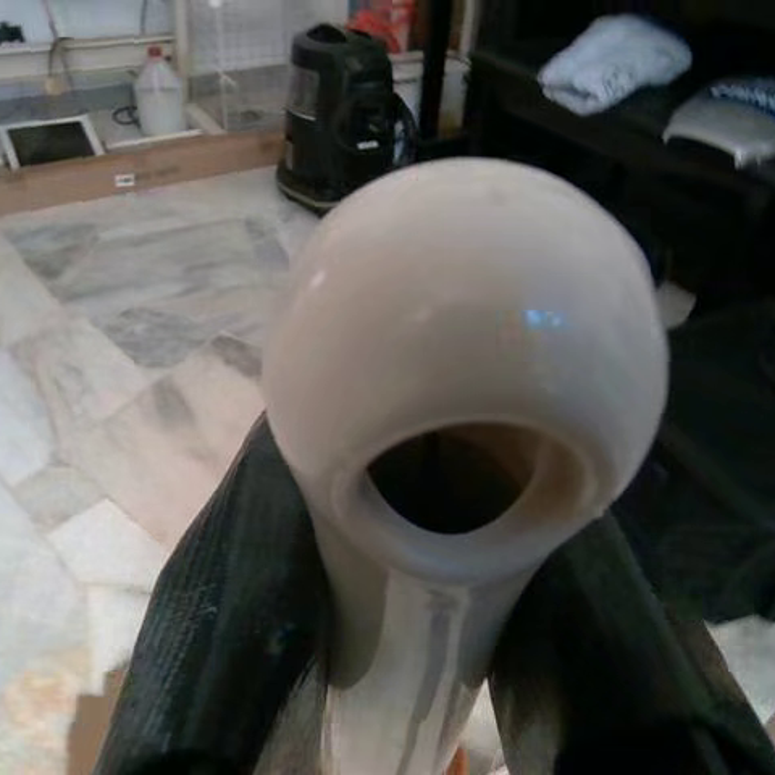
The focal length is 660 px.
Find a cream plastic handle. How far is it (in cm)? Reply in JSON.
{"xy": [414, 286], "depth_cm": 5.0}
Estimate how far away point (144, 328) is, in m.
1.360
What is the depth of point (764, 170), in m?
1.009
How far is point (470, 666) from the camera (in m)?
0.072
